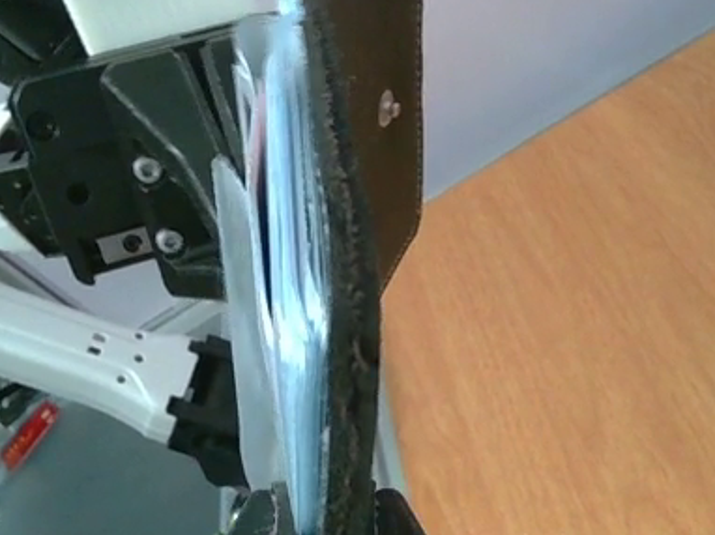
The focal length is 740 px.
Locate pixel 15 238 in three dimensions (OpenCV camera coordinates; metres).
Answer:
(-0.165, -0.014, 0.346)

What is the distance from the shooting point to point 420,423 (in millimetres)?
570

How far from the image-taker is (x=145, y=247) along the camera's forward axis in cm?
22.5

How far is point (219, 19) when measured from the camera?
0.659 feet

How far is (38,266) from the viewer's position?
77.0cm

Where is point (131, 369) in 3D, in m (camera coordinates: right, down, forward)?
(-0.150, 0.068, 0.483)

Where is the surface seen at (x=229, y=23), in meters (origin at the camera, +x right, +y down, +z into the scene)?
(-0.036, -0.068, 0.204)

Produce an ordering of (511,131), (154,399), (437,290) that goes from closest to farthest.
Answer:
(154,399) < (437,290) < (511,131)

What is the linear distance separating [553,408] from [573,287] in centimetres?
10.4

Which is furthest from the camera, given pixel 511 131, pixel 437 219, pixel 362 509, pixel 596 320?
pixel 511 131

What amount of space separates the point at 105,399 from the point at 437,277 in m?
0.308

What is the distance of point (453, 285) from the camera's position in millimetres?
641

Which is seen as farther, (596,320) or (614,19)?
(614,19)

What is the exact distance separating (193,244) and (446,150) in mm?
616

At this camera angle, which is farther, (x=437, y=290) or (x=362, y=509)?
(x=437, y=290)

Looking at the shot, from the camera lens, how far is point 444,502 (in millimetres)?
516

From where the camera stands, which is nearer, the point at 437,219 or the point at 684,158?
the point at 684,158

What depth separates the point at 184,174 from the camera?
16.4 centimetres

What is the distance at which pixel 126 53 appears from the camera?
0.191m

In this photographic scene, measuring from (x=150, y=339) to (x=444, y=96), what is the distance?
403mm

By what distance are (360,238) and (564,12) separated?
70.2 cm

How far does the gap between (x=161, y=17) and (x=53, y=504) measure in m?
0.709

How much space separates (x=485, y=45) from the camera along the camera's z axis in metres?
0.717
